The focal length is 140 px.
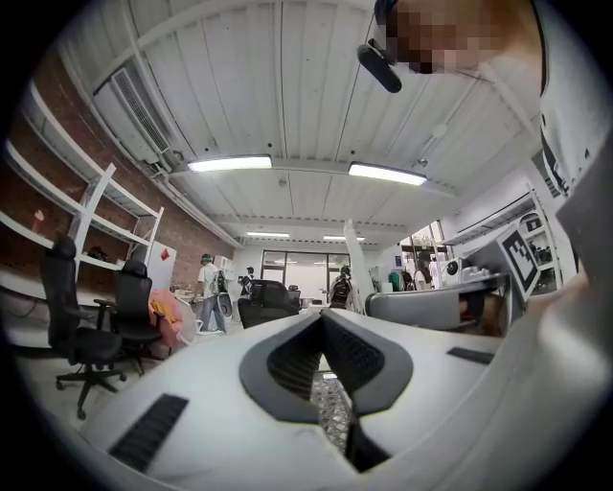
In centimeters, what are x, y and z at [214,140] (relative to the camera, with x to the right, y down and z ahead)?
(-102.6, -107.6, 113.8)

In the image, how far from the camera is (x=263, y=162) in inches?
47.12

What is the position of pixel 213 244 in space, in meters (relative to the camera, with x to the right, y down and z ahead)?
(-2.189, 0.012, 2.809)

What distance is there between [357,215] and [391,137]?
1650 mm

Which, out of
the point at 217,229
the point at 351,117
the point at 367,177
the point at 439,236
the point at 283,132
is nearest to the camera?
the point at 351,117

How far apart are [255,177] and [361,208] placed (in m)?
1.818

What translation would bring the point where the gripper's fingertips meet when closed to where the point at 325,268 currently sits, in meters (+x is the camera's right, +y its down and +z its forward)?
(0.307, 0.578, 3.411)

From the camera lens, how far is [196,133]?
101.4 centimetres

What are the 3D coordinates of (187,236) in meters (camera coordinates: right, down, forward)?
(-2.165, -0.124, 2.030)

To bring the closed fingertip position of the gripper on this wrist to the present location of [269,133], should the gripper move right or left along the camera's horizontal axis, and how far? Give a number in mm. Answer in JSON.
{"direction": "left", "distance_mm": 423}

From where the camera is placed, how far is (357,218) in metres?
2.823

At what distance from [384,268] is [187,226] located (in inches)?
182.78

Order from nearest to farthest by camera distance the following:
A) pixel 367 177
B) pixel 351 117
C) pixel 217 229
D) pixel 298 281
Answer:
pixel 351 117 → pixel 367 177 → pixel 217 229 → pixel 298 281

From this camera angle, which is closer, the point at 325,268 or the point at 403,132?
the point at 403,132

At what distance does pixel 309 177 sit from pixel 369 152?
78.8 cm

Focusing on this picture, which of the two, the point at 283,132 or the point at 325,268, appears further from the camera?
the point at 325,268

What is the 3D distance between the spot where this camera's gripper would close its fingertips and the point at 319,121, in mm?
1494

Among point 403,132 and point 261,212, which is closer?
point 403,132

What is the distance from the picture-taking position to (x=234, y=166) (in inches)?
47.44

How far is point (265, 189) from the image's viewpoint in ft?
6.532

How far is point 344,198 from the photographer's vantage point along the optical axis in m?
2.198

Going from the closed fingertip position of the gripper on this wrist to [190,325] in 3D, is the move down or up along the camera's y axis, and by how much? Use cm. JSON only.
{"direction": "down", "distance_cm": 62.8}

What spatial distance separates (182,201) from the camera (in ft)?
5.379

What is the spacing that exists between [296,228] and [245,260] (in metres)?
1.559

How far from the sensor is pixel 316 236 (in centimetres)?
355.1

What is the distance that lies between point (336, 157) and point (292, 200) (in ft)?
3.463

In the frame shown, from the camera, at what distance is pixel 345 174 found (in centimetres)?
144.8
